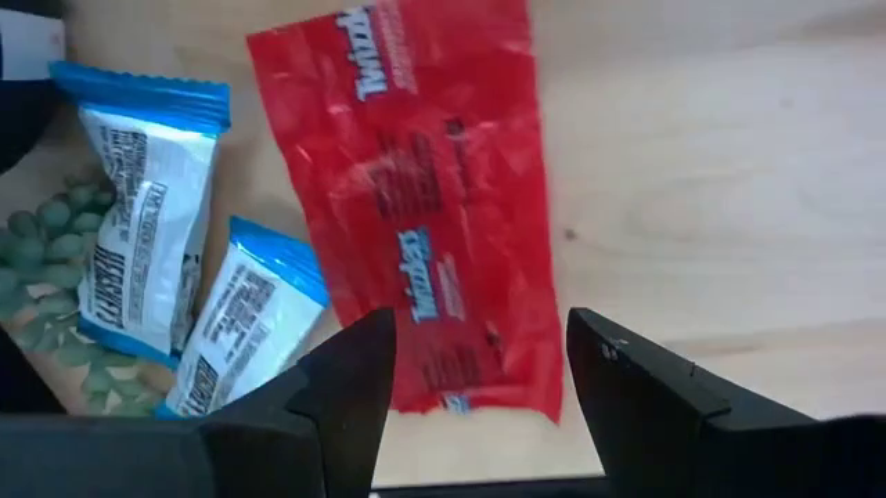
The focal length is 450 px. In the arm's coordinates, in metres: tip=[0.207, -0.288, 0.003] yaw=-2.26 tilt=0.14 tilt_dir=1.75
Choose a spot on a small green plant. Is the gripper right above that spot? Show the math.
Small green plant: pixel (40, 263)
Going straight down, the gripper lands at: (487, 310)
Gap right in the image ≈ -0.109 m
Gap up in the image ≈ 0.015 m
Image right, in the arm's axes = (cos(yaw), sin(yaw)) = (cos(-2.26), sin(-2.26)) = (-0.636, -0.772)
Image up, in the arm's axes = (-sin(yaw), cos(yaw)) = (0.772, -0.636)
Move = gap right * image right + gap up * image up = -0.109 * (-0.636, -0.772) + 0.015 * (0.772, -0.636) = (0.081, 0.075) m
Goal = tip + move = (0.207, -0.288) + (0.081, 0.075) = (0.288, -0.213) m
Distance to move = sqrt(0.081^2 + 0.075^2) = 0.110 m
Lined up (within 0.02 m)? 0.110 >= 0.02, so no
